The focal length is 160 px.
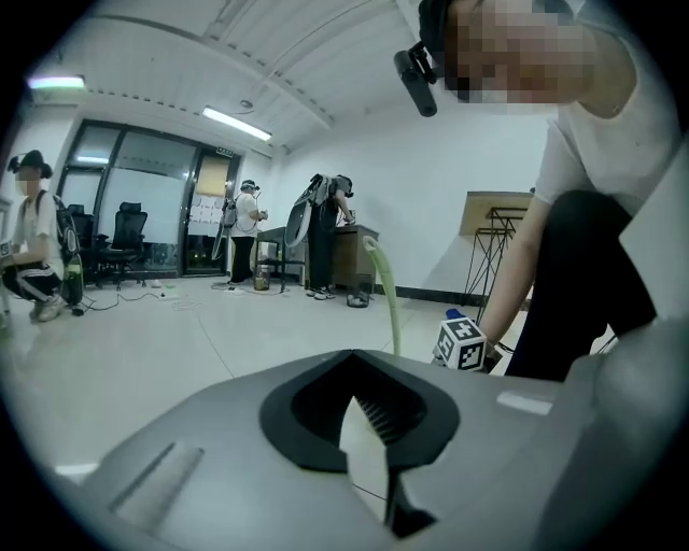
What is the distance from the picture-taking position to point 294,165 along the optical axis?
9.618 ft

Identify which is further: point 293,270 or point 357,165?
point 293,270

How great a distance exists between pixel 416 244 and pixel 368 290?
0.82 meters

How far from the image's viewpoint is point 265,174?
311.2cm

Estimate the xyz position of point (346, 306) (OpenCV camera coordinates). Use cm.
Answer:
(-1.7, 28.5, 137.7)

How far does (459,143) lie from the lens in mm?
1381

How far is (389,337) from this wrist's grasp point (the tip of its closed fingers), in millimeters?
765

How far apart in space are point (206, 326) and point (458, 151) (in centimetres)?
275.4

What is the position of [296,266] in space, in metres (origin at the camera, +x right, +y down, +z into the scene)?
(-0.911, -0.120, 2.799)

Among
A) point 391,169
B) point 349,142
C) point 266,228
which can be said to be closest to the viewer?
point 391,169

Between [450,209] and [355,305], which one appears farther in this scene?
[450,209]

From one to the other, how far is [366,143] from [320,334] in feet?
8.54

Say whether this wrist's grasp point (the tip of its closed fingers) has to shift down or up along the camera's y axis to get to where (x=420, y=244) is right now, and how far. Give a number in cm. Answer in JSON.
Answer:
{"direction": "up", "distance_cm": 37.0}

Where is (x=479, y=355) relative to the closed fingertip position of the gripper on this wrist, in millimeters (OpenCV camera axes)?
(219, 90, 108)

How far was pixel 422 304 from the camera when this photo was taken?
152.3 cm

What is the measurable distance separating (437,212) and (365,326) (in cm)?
148.5

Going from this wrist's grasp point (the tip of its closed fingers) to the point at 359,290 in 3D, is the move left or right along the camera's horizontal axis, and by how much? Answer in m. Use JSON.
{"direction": "right", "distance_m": 0.085}

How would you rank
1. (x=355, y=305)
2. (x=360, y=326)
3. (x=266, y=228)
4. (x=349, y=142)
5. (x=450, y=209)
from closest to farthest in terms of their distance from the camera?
1. (x=360, y=326)
2. (x=355, y=305)
3. (x=450, y=209)
4. (x=349, y=142)
5. (x=266, y=228)

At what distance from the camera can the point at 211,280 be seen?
89.22 inches

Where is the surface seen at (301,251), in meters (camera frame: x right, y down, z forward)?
(-0.758, -0.360, 2.604)

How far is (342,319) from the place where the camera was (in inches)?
41.18

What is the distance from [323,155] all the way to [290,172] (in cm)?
93.6

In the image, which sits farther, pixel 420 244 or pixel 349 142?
pixel 349 142

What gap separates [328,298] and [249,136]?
12.476ft

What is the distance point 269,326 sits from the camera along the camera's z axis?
0.83 meters

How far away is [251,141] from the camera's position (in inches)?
102.65

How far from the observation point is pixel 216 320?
2.597 feet
